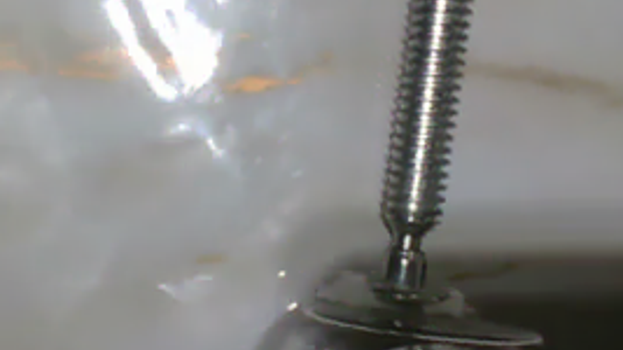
In this image, the depth of pixel <141, 178> is roughly 27 cm.
The camera is separated from pixel <341, 262> by 28 cm.
The segment joining pixel <113, 43> and pixel <99, 327> has a length of 7 cm.
The depth of pixel <99, 327> is 27 cm.
Pixel <456, 227> is at a depth of 28 cm.
